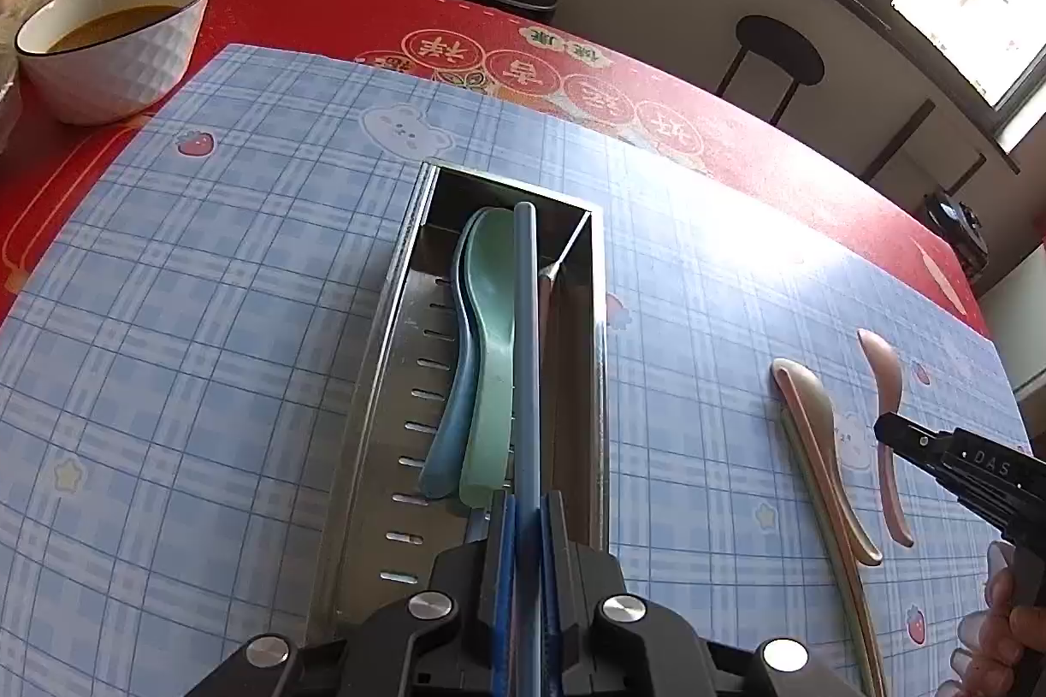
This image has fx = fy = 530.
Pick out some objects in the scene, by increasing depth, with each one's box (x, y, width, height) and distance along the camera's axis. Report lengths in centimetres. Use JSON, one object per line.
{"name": "blue spoon", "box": [418, 208, 71, 291], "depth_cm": 19.9}
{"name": "green spoon", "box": [458, 209, 57, 300], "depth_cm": 25.1}
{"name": "pink spoon", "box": [858, 328, 57, 219], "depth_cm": 27.1}

